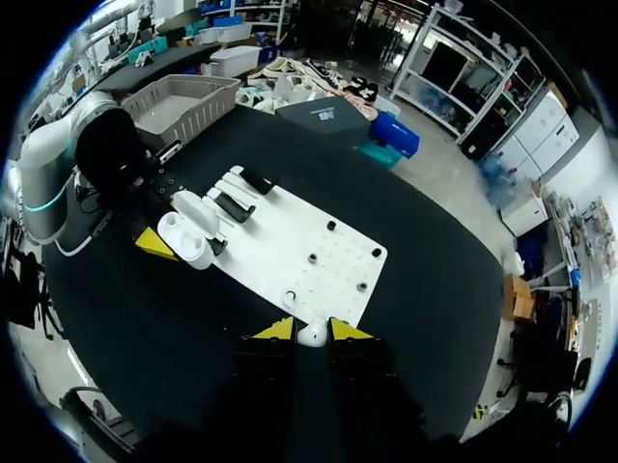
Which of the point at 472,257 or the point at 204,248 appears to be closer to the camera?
the point at 204,248

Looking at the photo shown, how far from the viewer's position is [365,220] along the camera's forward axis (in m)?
0.337

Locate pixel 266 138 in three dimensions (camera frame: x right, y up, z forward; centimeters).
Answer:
(-9.6, 21.7, 37.7)

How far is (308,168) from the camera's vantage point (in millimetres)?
361

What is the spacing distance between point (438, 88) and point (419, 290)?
2.899m

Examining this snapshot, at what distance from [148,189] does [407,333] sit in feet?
1.249

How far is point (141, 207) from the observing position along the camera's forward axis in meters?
0.129

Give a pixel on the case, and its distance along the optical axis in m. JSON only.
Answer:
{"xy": [185, 236], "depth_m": 0.128}

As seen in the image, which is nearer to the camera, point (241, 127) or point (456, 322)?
point (456, 322)

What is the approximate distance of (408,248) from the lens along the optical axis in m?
0.333

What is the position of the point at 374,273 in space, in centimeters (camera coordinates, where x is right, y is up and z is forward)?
(9.1, -4.7, 29.4)

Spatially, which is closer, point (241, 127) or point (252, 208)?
point (252, 208)

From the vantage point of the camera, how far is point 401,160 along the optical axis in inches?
63.79

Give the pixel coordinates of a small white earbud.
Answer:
(311, 336)

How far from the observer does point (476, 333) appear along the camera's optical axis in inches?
11.47

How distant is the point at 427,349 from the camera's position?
0.873ft

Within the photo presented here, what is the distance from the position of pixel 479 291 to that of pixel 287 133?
550 millimetres

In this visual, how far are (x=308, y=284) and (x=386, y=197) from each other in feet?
0.749

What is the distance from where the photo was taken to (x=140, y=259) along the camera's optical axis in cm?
24.0
